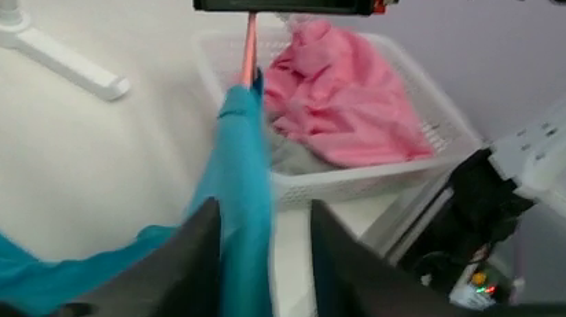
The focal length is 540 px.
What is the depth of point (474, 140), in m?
0.702
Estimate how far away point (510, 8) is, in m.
0.824
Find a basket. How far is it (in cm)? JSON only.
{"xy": [451, 135], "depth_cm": 73.0}
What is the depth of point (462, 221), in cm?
62.8
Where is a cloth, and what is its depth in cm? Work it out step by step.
Position in the image: (338, 100)
Endpoints: (274, 63), (429, 142)
Size in pixels = sqrt((429 - 274)**2 + (142 - 63)**2) = 174 px
True size ~ 22.2 cm
Depth = focal length * true size / size in pixels = 540 * 22.2 / 174 = 68.9 cm
